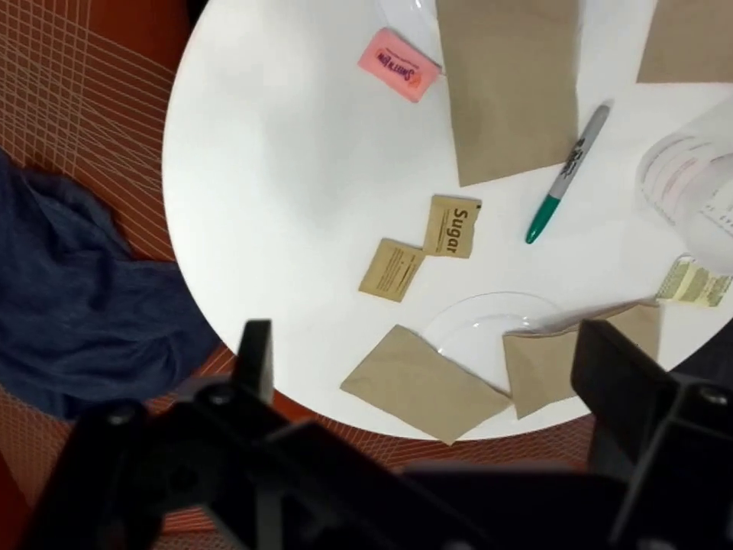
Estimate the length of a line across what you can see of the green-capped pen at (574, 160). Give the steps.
Actual size ~ 13.7 cm
Opposite edges: (527, 243), (607, 103)
Apparent size = sqrt((607 - 527)**2 + (243 - 103)**2) = 161 px
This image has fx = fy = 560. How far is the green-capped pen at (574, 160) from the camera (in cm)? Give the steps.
Depth = focal length * actual size / apparent size = 560 * 13.7 / 161 = 47.7 cm
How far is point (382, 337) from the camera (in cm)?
60.3
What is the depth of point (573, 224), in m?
0.534
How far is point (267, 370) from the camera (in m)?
0.134
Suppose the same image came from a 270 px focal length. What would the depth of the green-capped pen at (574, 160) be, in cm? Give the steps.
Depth = focal length * actual size / apparent size = 270 * 13.7 / 161 = 23.0 cm
